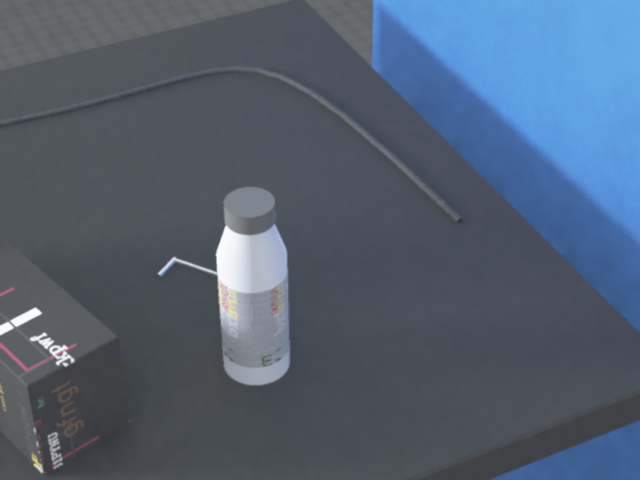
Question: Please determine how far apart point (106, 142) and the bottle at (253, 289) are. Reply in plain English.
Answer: It comes to 31.2 cm.

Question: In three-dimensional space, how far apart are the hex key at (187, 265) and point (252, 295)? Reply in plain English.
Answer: I get 14.8 cm.

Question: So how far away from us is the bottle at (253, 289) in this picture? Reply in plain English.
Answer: Looks like 82.0 cm.

